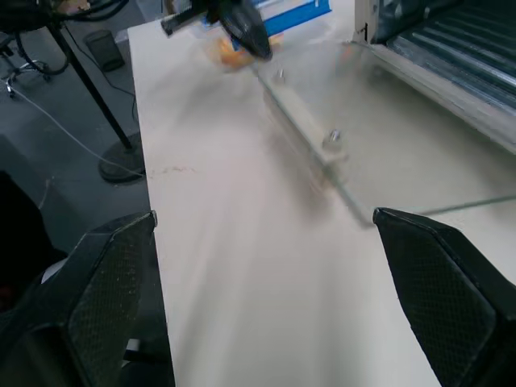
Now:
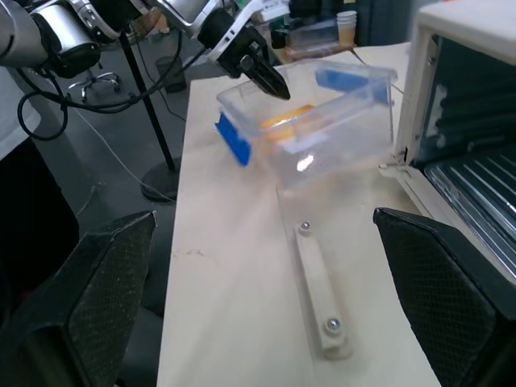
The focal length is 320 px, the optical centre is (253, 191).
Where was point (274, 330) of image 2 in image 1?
[272, 213]
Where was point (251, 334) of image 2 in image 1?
[249, 222]
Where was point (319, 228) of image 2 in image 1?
[295, 120]
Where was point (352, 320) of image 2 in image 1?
[348, 184]
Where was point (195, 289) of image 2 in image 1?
[181, 200]
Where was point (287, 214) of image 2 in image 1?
[259, 117]
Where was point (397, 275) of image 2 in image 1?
on the gripper
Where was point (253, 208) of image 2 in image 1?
[223, 120]
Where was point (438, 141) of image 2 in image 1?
[395, 10]
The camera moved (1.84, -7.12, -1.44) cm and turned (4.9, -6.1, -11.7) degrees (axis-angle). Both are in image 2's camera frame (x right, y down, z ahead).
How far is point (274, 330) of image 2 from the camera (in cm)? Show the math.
Match in image 1: (272, 213)
Lens distortion: small
Corrected for the turn = (272, 213) rotated by (-4.9, 6.1, 11.7) degrees = (299, 248)
Disparity in y = 248 − 330 = -82 px
Pixels from centre = 248 − 191 = 57 px
Depth = (focal length × move down − pixels from centre × move ahead) ÷ disparity = (320 × (-7.12) − 57 × (-1.44)) ÷ (-82) = (-2278.4 − (-82.08)) ÷ (-82) = -2196.32 ÷ (-82) = 26.8 cm
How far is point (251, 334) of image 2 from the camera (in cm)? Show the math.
Match in image 1: (249, 222)
Lens distortion: small
Corrected for the turn = (249, 222) rotated by (-4.9, 6.1, 11.7) degrees = (274, 252)
Disparity in y = 252 − 334 = -82 px
Pixels from centre = 252 − 191 = 61 px
Depth = (focal length × move down − pixels from centre × move ahead) ÷ disparity = (320 × (-7.12) − 61 × (-1.44)) ÷ (-82) = (-2278.4 − (-87.84)) ÷ (-82) = -2190.56 ÷ (-82) = 26.7 cm
